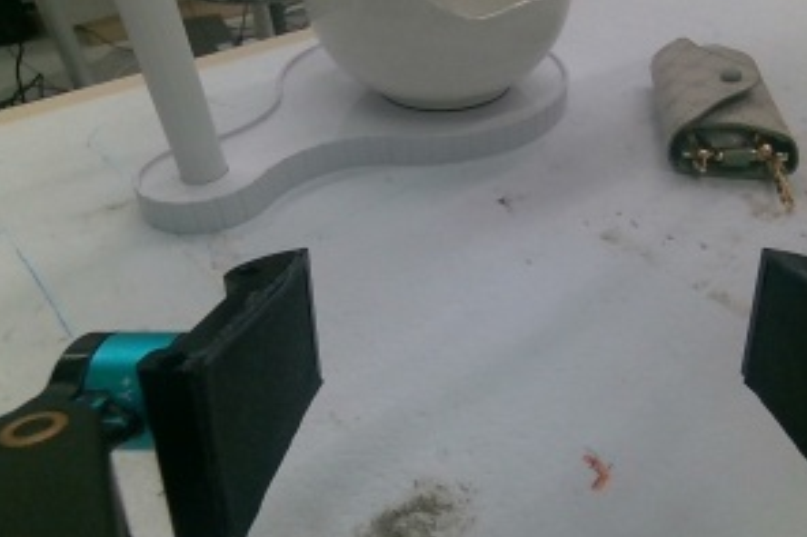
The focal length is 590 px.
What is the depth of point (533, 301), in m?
0.220
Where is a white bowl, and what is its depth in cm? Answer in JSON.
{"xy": [437, 25], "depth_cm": 25.4}
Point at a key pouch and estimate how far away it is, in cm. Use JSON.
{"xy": [718, 113], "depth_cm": 28.3}
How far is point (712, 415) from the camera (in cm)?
18.1
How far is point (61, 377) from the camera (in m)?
0.076
